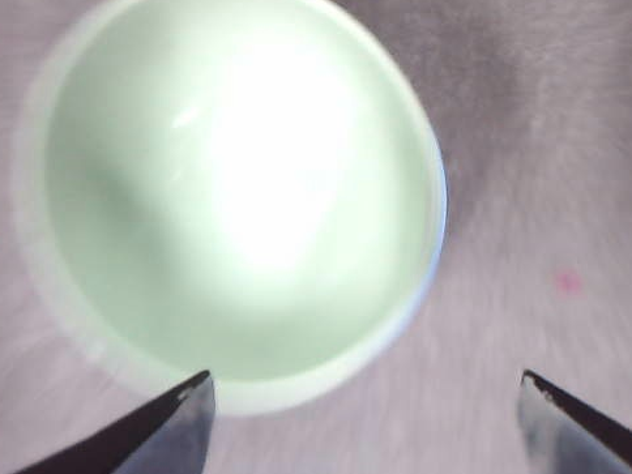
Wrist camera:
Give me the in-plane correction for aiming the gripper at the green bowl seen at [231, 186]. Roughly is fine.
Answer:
left by 6 cm, then up by 1 cm
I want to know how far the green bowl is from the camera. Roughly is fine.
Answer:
about 26 cm
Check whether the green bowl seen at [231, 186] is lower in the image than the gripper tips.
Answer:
no
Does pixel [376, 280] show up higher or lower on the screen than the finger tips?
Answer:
higher
